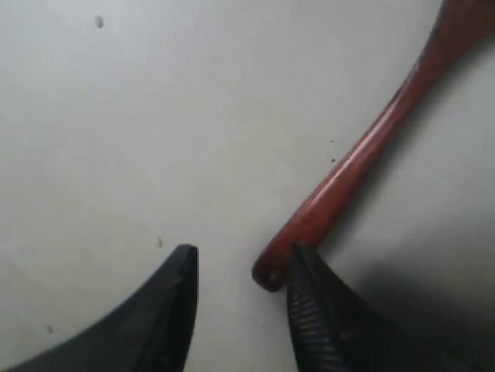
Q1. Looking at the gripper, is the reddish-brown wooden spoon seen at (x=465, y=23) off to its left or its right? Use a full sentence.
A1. To center on the reddish-brown wooden spoon seen at (x=465, y=23), the arm must translate right.

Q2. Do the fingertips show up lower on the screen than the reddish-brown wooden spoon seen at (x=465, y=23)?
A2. Yes.

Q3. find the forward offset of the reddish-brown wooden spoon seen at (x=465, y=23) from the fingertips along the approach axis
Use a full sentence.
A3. The fingertips would draw even with the reddish-brown wooden spoon seen at (x=465, y=23) after a forward move of 0.028 m.

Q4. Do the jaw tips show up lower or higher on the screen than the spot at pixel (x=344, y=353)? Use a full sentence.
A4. The jaw tips are higher in the frame.

